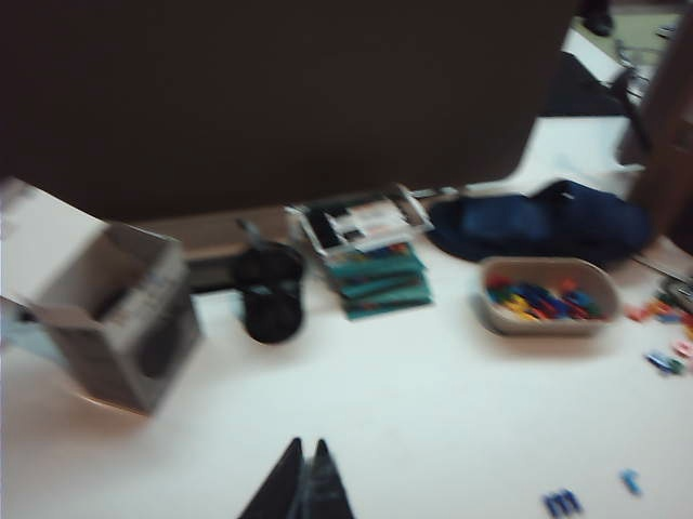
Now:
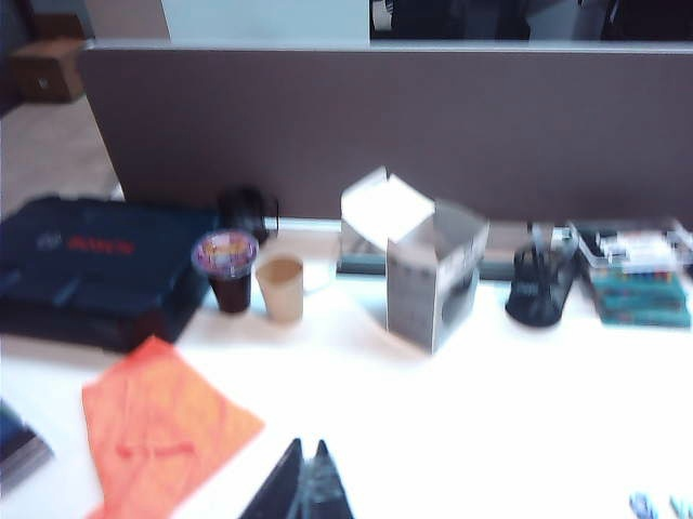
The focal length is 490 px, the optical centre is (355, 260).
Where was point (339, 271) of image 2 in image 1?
[26, 318]
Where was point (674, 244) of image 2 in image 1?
[405, 213]
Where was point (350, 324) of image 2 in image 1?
[39, 396]
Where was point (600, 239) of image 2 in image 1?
[330, 219]
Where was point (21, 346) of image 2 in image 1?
out of view
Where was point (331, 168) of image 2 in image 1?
out of view
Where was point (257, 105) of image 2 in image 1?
out of view
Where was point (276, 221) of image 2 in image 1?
out of view
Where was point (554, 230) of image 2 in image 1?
[290, 215]
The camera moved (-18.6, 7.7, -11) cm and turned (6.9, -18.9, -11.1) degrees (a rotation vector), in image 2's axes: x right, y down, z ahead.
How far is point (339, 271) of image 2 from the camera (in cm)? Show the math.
Match in image 1: (26, 318)
Lens distortion: small
With the camera's turn undone = (26, 318) rotated by (-6.9, 18.9, 11.1) degrees = (211, 324)
Disparity in x = 211 - 339 = -128 px
Pixels from centre = 211 - 355 = -144 px
Depth = (focal length × move right - pixels from centre × move ahead) / disparity = (490 × (-18.6) - (-144) × (-11)) / (-128) = (-9114 - 1584) / (-128) = -10698 / (-128) = 83.6 cm
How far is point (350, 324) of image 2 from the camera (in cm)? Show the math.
Match in image 1: (39, 396)
Lens distortion: small
With the camera's turn undone = (39, 396) rotated by (-6.9, 18.9, 11.1) degrees = (205, 395)
Disparity in x = 205 - 350 = -145 px
Pixels from centre = 205 - 355 = -150 px
Depth = (focal length × move right - pixels from centre × move ahead) / disparity = (490 × (-18.6) - (-150) × (-11)) / (-145) = (-9114 - 1650) / (-145) = -10764 / (-145) = 74.2 cm
